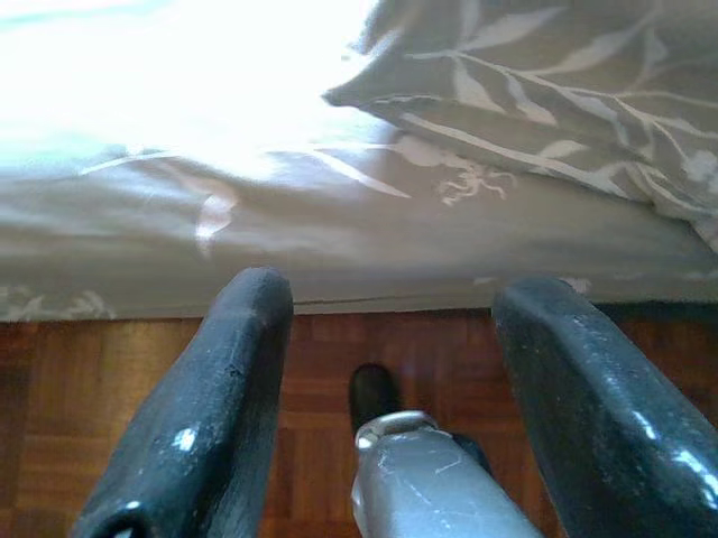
Input: I'd like the distance from the camera to the spot at pixel (324, 479).
Output: 675 mm
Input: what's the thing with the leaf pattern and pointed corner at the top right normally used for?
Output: resting your head on
Input: Less than 960 mm between the lens and the wood floor at pixel (67, 447)?
Output: yes
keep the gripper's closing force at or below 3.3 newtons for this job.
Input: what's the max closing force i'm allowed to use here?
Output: the closing force should be no more than 3.3 newtons.
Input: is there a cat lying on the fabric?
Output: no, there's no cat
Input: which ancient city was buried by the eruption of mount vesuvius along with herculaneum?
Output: pompeii was buried by the eruption in 79 ad.
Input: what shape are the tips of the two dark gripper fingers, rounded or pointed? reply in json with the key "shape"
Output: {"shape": "rounded"}
Input: From this vantage point, how far off is the spot at pixel (292, 485)?
Output: 677 mm
